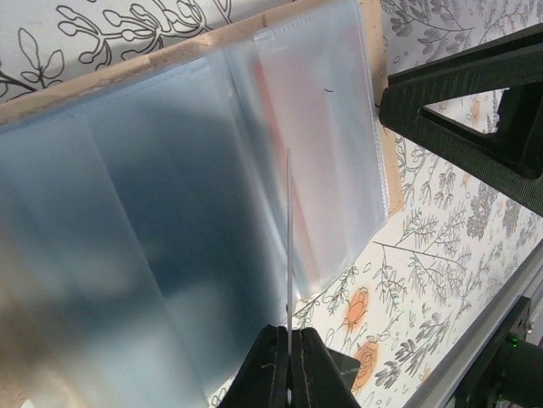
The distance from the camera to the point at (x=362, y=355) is 0.211 meters.
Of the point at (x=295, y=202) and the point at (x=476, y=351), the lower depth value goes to the point at (x=295, y=202).
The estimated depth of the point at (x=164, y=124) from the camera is 0.099 meters.
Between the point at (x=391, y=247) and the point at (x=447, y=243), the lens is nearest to the point at (x=391, y=247).
